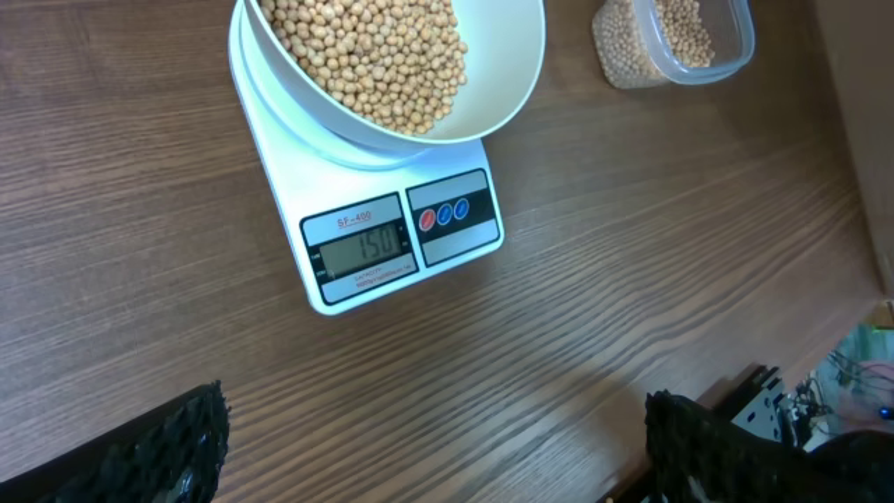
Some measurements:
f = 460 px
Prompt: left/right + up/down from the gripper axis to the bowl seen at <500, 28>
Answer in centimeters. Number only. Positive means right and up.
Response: 3, 7

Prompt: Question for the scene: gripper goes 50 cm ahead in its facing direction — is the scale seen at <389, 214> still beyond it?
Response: nope

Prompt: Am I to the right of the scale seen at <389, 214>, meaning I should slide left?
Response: yep

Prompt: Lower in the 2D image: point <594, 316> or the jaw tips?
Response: the jaw tips

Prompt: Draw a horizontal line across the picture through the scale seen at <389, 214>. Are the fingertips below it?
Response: yep

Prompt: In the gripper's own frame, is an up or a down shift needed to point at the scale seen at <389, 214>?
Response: down

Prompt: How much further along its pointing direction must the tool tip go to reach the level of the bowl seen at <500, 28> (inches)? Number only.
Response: 10

